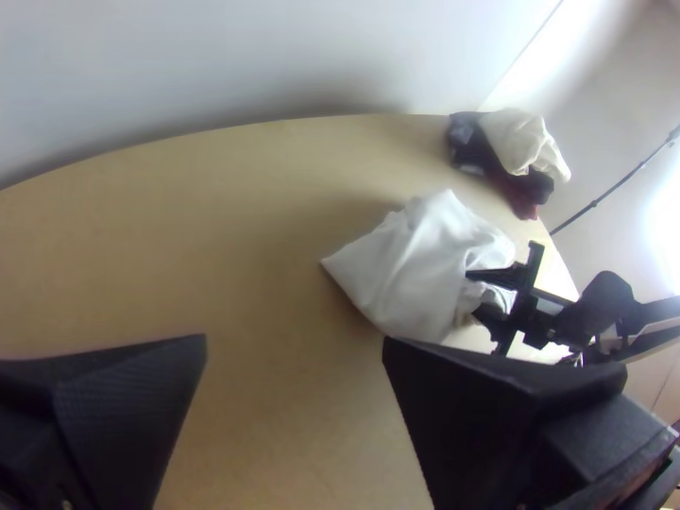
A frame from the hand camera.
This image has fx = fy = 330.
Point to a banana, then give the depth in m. There isn't a banana in this view.
